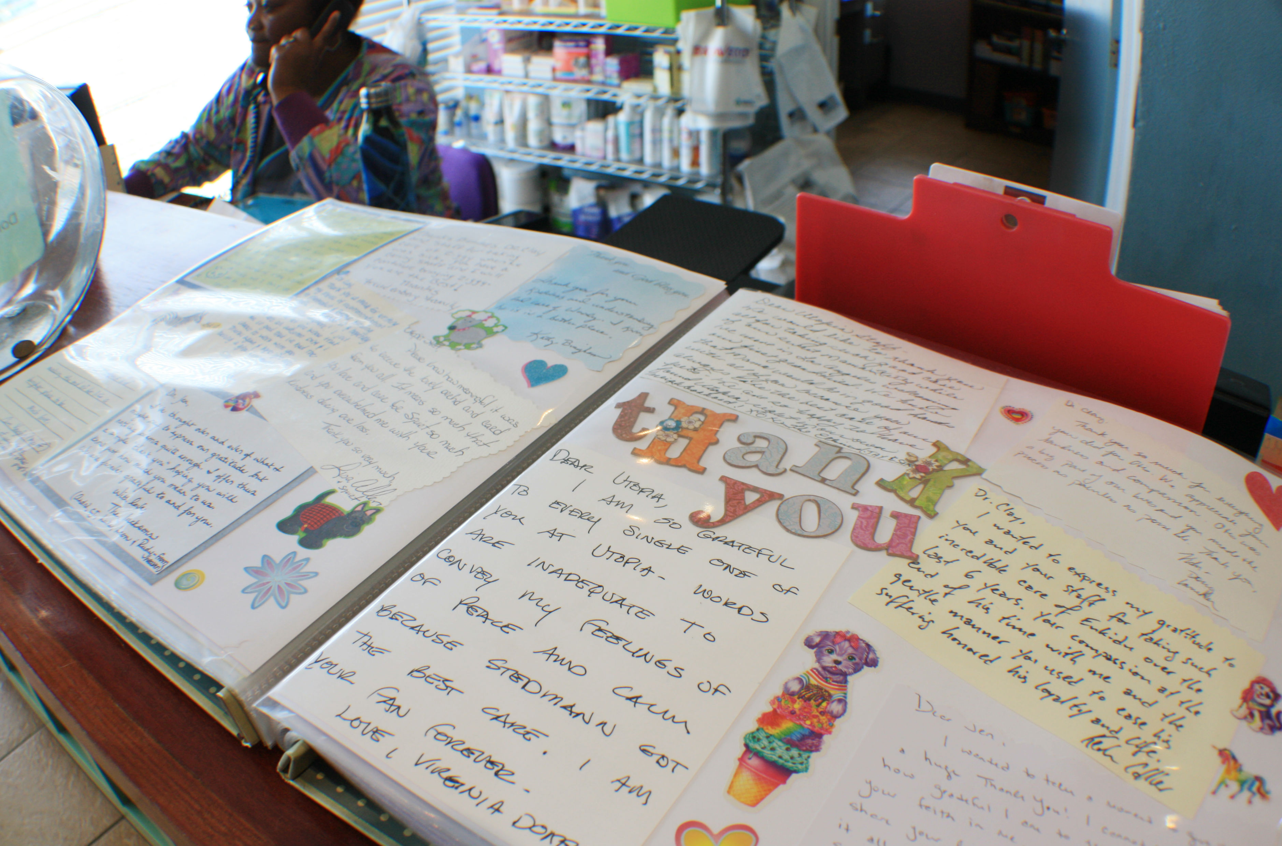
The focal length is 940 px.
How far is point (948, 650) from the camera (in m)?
0.340
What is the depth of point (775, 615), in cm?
35.4
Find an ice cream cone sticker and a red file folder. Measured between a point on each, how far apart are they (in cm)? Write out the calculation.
Ice cream cone sticker: pixel (799, 717), depth ≈ 32.3 cm
Red file folder: pixel (1012, 295), depth ≈ 48.2 cm
Difference in the image plane ≈ 21.5 cm
Depth difference = 48.2 - 32.3 = 15.9 cm
Straight-line distance = √(difference in the image plane² + depth difference²) = √(21.5² + 15.9²) = 26.7 cm
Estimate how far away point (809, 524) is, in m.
0.388
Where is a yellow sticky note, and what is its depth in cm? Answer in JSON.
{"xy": [1069, 642], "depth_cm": 33.9}
